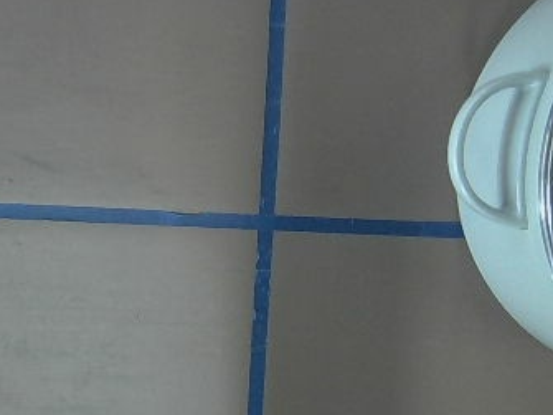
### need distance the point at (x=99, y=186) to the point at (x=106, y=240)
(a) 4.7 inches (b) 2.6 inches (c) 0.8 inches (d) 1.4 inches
(d) 1.4 inches

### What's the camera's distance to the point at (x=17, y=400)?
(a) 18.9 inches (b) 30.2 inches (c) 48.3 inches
(a) 18.9 inches

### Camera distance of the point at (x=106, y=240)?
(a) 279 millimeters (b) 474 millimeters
(b) 474 millimeters

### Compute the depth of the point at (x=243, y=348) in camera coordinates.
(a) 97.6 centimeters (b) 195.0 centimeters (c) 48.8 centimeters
(c) 48.8 centimeters

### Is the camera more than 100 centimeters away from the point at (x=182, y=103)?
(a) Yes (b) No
(b) No

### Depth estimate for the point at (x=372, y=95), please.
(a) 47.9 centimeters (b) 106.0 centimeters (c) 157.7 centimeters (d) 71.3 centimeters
(a) 47.9 centimeters

